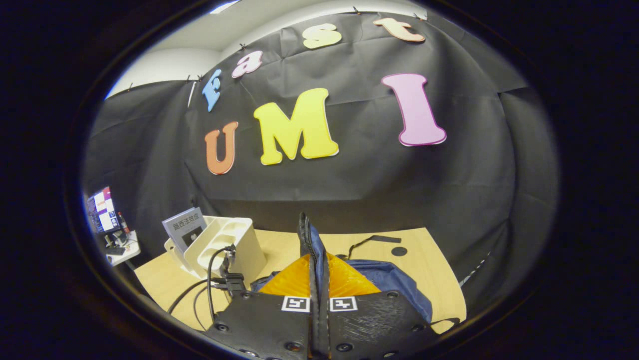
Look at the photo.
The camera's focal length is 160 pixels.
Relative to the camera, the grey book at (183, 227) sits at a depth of 34.3 centimeters.
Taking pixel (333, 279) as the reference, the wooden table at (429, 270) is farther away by 25.2 centimeters.
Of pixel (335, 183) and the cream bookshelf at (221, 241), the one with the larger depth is pixel (335, 183).
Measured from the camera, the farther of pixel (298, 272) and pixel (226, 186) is pixel (226, 186).
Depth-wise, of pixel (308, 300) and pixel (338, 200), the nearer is pixel (308, 300).
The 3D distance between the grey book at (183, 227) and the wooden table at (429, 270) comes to 72.7 centimeters.
